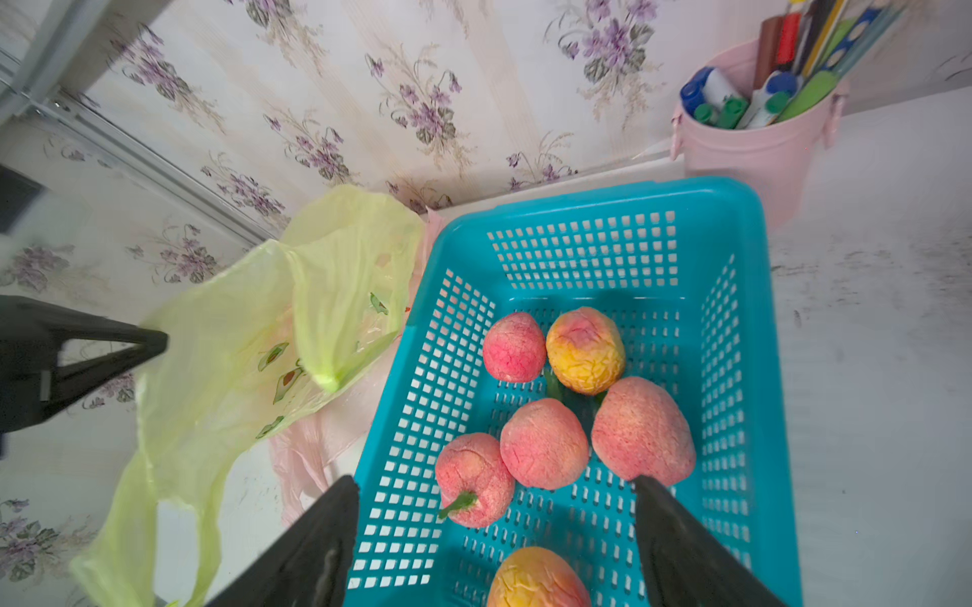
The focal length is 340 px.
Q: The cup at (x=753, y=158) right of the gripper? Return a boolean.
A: true
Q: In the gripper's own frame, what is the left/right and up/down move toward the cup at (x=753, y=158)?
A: right by 187 millimeters, then up by 65 millimeters
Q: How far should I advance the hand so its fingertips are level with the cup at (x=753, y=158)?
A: 201 millimeters
